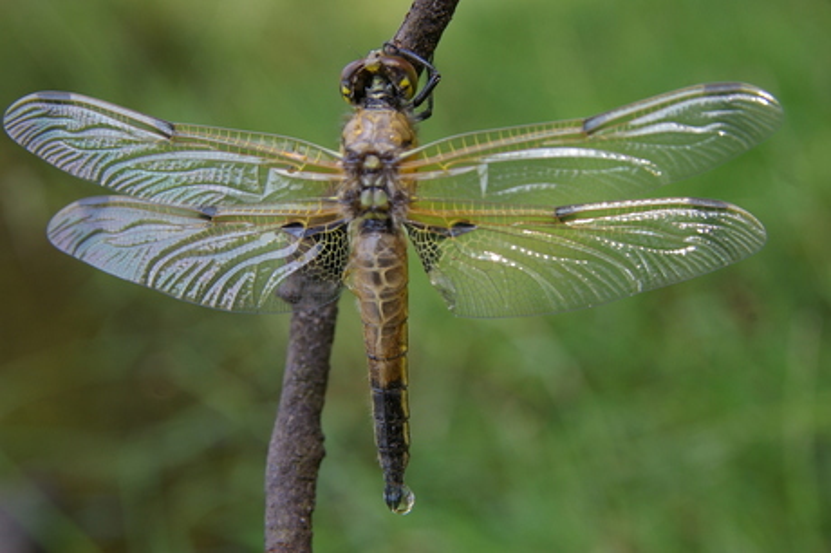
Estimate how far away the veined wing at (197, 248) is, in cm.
20.9
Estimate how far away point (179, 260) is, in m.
0.207
